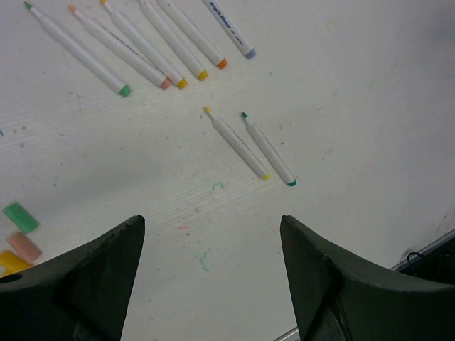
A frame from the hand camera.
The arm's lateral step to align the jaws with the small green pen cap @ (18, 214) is 18.9 cm left.
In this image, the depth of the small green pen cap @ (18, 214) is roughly 25.3 cm.
